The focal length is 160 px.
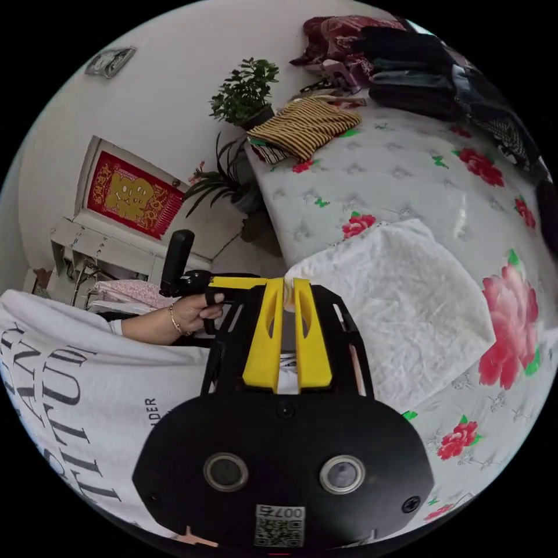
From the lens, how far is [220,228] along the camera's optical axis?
1632 mm

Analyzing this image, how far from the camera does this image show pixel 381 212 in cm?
26.7

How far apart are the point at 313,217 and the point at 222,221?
4.766 feet

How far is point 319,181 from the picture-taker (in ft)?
1.251

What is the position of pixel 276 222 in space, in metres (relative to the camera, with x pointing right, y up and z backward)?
(-0.002, 0.167, -0.428)

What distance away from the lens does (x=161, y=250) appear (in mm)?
1491

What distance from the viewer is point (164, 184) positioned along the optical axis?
3.351 ft

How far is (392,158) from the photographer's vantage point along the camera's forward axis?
0.273m

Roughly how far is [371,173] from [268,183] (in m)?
0.345

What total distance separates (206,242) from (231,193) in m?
0.810

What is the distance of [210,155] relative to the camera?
863 millimetres

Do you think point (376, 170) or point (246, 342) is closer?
point (246, 342)

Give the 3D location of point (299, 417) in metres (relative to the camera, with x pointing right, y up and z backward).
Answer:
(0.007, -0.043, -0.042)

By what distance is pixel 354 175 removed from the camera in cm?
32.7

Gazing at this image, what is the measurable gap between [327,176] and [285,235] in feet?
0.664

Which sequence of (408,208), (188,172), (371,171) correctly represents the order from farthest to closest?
(188,172), (371,171), (408,208)

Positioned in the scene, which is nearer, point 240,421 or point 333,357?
point 240,421

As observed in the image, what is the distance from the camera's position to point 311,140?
40.0 cm

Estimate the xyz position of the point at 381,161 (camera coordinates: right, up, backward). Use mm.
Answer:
(258, 306, -291)

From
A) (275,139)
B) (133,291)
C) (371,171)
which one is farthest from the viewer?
(133,291)

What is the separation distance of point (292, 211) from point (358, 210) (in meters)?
0.171

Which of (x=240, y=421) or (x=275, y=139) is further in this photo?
(x=275, y=139)

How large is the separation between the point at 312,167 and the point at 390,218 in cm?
30.1
